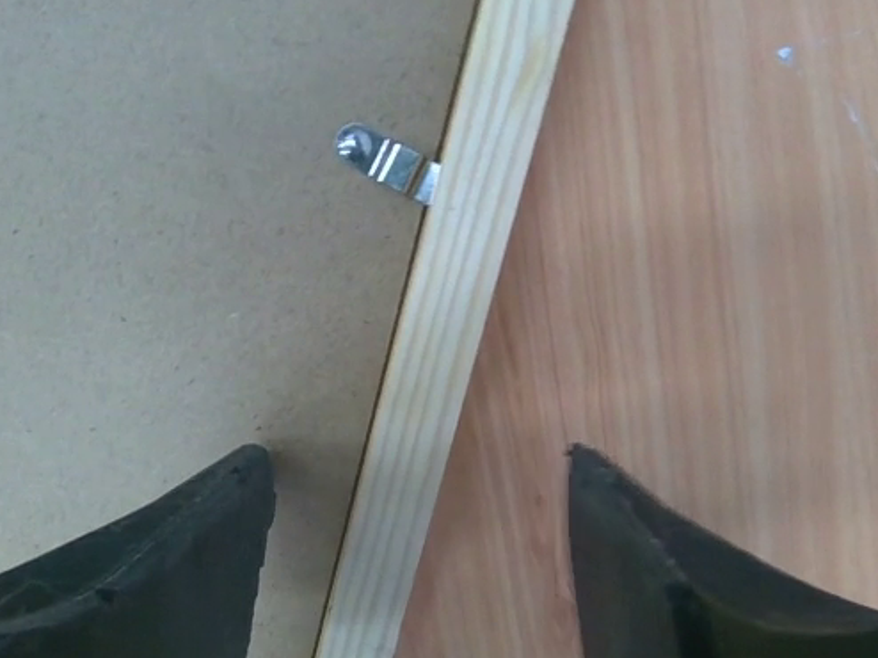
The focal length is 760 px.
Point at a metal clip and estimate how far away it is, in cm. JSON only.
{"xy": [377, 153], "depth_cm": 14.4}
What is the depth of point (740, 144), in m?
0.149
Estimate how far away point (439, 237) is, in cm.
14.0
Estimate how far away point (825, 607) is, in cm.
7.3
